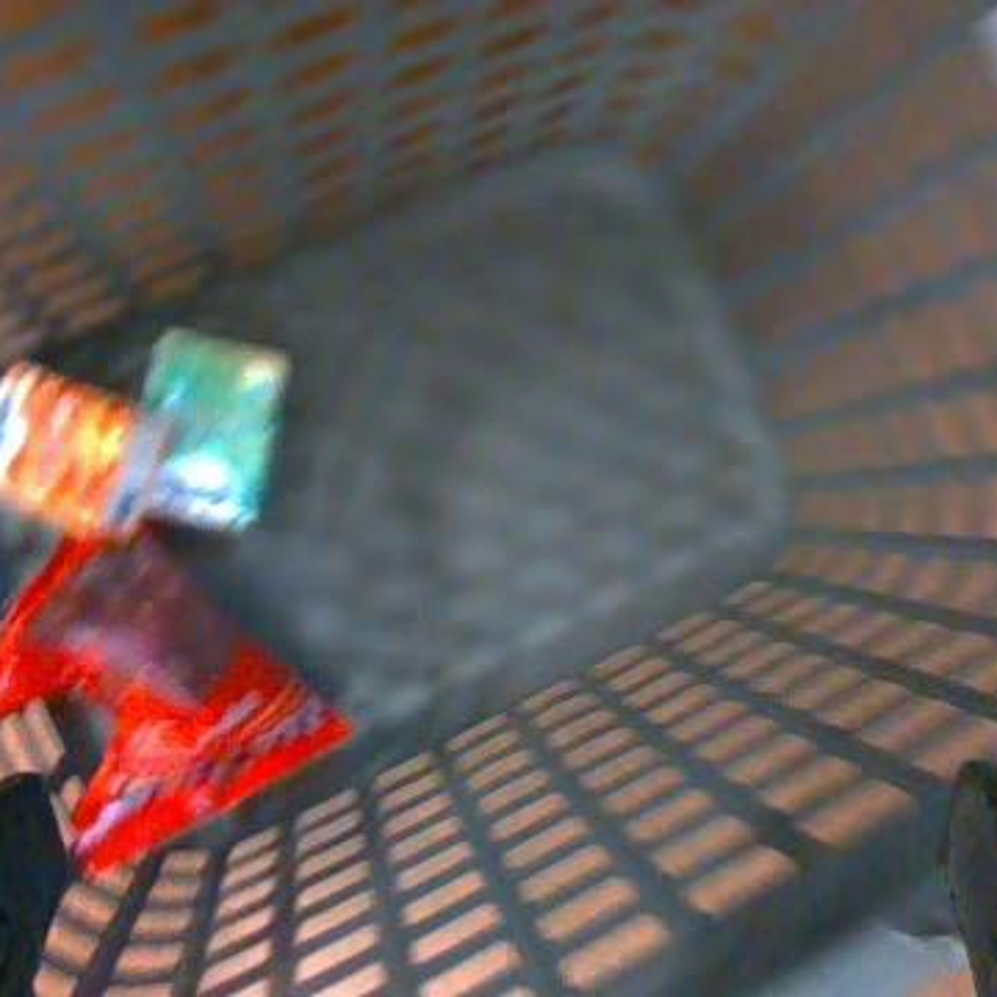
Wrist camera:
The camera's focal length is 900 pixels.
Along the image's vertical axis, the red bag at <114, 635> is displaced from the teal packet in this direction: down.
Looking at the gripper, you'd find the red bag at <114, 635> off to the left in this shot.
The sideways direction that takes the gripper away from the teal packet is right.
